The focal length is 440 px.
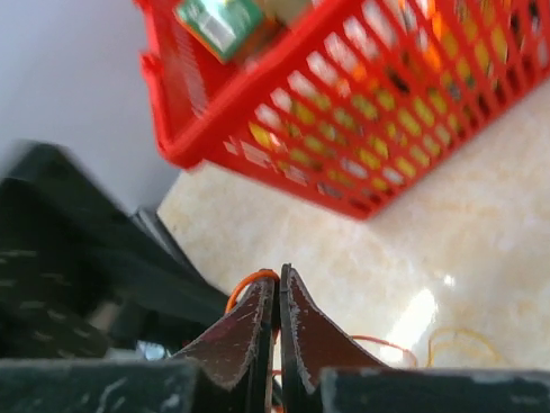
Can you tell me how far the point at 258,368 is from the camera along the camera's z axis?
7.0 cm

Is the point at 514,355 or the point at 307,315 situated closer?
the point at 307,315

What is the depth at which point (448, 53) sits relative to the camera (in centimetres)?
32.1

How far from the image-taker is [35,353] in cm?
18.7

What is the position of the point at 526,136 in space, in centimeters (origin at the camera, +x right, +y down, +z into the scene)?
(22.5, -6.2, 38.5)

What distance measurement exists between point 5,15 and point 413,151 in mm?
580

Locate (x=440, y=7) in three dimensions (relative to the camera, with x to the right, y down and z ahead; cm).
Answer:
(10.8, -13.0, 28.6)

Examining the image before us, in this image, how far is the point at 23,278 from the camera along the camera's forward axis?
0.180m

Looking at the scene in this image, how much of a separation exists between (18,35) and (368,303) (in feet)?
1.963

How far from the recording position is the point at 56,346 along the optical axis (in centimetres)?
19.3

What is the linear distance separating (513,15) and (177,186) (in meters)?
0.585

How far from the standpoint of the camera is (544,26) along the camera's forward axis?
1.097ft

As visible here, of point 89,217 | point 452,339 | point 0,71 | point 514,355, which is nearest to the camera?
point 89,217

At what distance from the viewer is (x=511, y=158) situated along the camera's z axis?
1.270 feet

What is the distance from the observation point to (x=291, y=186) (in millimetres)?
372

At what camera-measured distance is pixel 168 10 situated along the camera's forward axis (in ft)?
1.698

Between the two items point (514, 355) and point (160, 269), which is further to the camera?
point (514, 355)

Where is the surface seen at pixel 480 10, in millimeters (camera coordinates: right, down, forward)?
(143, -136, 302)

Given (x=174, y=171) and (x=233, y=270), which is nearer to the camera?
(x=233, y=270)

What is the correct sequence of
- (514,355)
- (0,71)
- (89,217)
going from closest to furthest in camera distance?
(89,217) → (514,355) → (0,71)

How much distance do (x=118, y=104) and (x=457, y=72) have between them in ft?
1.864

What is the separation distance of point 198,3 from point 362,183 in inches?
9.81

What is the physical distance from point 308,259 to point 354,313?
0.092 metres
